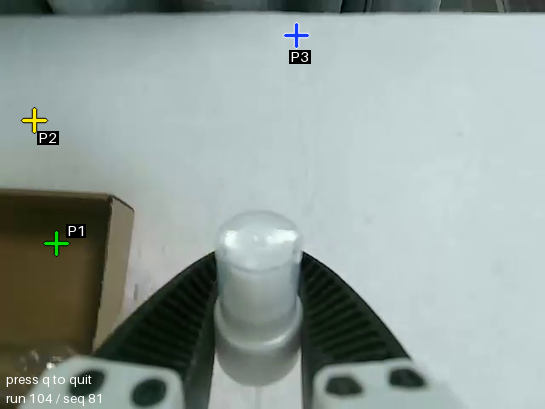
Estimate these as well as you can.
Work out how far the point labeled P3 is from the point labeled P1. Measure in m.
0.262 meters
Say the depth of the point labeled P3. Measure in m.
0.342 meters
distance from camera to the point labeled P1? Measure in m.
0.294 meters
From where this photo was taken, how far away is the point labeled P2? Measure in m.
0.317 meters
